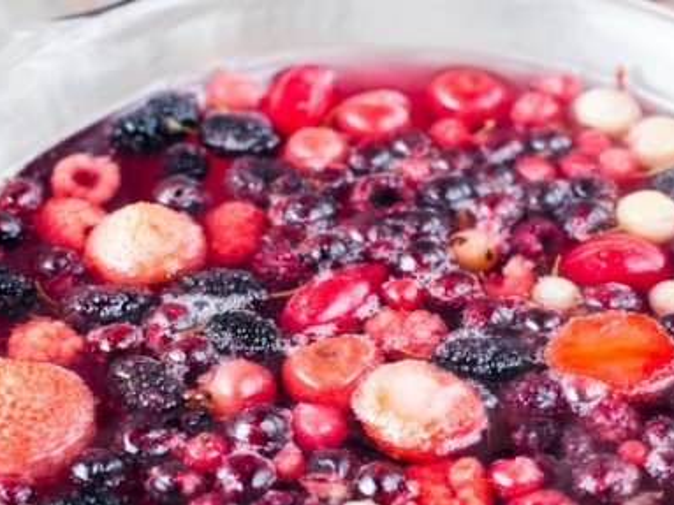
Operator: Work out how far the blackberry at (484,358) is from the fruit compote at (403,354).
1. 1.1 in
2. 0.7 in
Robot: 2. 0.7 in
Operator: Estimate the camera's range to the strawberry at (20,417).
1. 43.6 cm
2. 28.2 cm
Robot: 1. 43.6 cm
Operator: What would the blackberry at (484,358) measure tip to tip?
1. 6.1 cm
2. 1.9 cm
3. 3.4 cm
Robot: 2. 1.9 cm
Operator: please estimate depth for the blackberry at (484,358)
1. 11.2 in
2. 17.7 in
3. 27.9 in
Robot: 2. 17.7 in
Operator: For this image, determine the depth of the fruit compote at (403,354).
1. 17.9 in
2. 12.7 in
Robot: 1. 17.9 in
